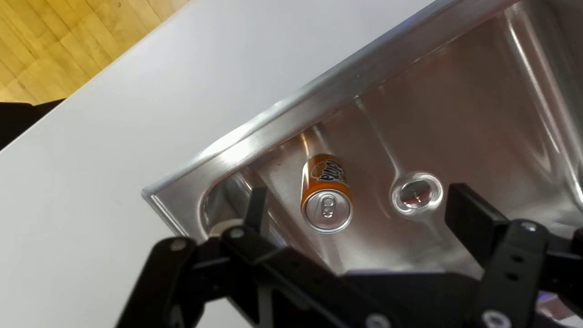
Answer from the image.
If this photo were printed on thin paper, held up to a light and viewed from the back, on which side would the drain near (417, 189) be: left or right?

left

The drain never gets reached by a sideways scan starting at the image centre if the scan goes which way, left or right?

left

